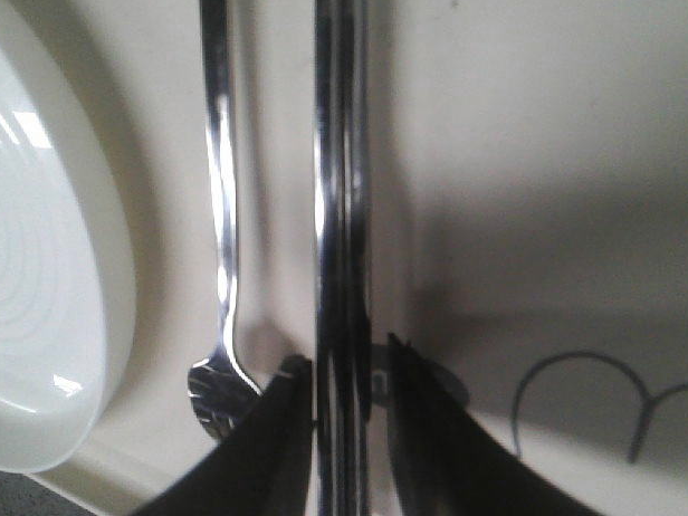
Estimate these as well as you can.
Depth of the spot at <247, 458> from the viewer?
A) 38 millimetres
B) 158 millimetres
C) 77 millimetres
C) 77 millimetres
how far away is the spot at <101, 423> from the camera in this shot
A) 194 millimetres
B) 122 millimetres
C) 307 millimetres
A) 194 millimetres
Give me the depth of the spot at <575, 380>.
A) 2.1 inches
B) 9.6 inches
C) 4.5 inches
C) 4.5 inches
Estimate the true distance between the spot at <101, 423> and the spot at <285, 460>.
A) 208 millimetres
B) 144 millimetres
B) 144 millimetres
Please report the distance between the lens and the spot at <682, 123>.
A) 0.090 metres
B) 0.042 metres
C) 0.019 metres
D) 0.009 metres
A) 0.090 metres
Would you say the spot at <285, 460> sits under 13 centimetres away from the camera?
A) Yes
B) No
A) Yes
